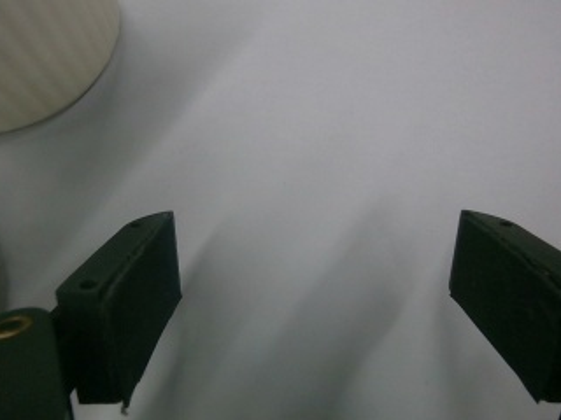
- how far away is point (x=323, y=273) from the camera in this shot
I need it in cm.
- 12.0 cm
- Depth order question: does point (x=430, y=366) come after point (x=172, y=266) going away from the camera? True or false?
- true
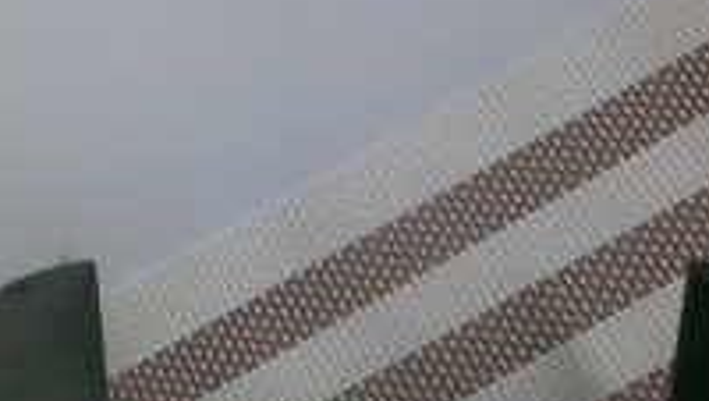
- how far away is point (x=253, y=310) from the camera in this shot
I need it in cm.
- 14.2 cm
